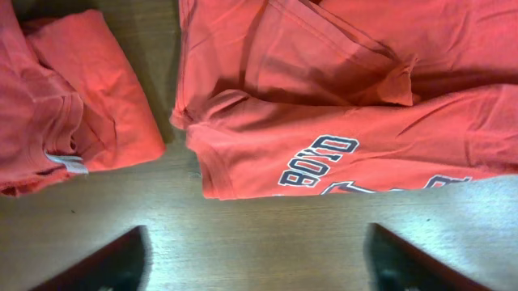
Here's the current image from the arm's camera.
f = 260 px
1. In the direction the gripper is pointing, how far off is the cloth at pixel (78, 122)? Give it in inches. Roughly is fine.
approximately 8 in
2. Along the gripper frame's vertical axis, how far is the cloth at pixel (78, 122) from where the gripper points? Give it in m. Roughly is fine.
down by 0.04 m
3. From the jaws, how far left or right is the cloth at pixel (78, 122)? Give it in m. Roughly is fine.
left by 0.21 m
